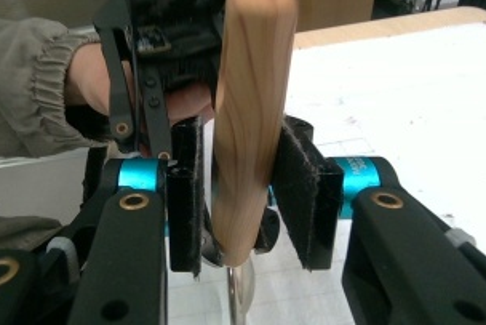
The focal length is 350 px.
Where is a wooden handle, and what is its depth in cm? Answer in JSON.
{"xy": [261, 18], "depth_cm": 7.0}
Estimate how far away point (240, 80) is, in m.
0.08
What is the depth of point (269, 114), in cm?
8.1
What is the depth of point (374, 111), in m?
0.36
